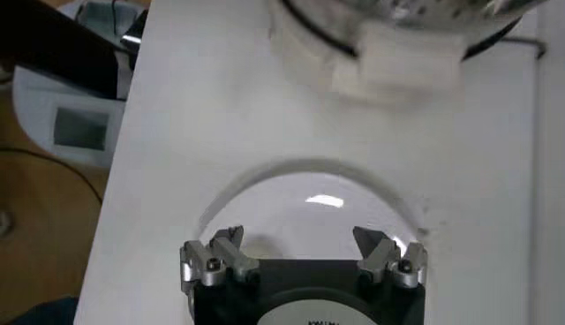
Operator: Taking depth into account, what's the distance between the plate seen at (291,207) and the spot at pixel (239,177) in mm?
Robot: 83 millimetres.
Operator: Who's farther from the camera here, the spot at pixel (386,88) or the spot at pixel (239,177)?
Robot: The spot at pixel (239,177).
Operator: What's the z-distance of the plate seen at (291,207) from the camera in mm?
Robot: 392 millimetres.
